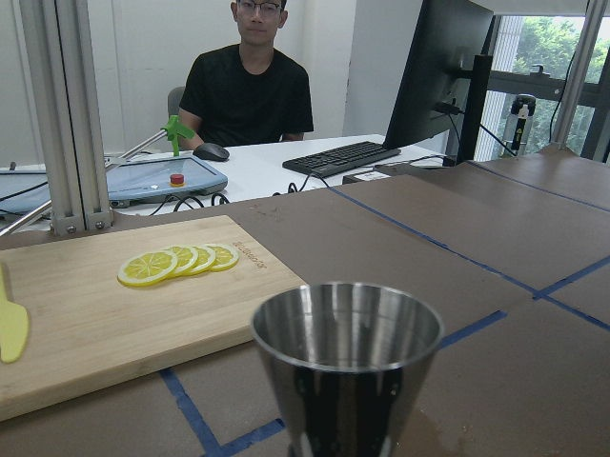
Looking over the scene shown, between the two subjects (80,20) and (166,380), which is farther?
(80,20)

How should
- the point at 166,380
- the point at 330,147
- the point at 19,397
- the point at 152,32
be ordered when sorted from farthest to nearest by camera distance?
the point at 152,32
the point at 330,147
the point at 166,380
the point at 19,397

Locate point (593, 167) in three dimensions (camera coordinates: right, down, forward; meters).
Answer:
(0.711, -0.158, 1.091)

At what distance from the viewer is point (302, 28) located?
8.081 feet

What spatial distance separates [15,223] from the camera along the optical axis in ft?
2.430

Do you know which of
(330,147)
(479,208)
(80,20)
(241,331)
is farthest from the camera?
(330,147)

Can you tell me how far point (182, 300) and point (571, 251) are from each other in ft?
1.726

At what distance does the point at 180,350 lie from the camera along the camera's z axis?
35.2 centimetres

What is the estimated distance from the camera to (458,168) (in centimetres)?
98.9

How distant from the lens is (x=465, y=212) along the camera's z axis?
0.728 meters

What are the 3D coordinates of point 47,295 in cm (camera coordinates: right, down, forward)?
(-23.3, 5.8, 39.9)

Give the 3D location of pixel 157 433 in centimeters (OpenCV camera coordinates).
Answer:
(-9.9, 13.5, 29.5)

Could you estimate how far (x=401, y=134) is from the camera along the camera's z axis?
956 mm

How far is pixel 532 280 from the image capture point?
1.741 ft

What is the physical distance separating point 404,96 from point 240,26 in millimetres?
909

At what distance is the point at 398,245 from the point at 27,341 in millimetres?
431

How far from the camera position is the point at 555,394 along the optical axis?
0.356 m

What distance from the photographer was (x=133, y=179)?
3.222 ft

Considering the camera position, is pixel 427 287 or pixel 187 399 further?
pixel 427 287

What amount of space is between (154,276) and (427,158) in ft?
3.756

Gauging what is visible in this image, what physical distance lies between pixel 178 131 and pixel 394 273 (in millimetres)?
901

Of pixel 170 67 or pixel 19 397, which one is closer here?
pixel 19 397

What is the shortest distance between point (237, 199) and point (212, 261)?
545 millimetres
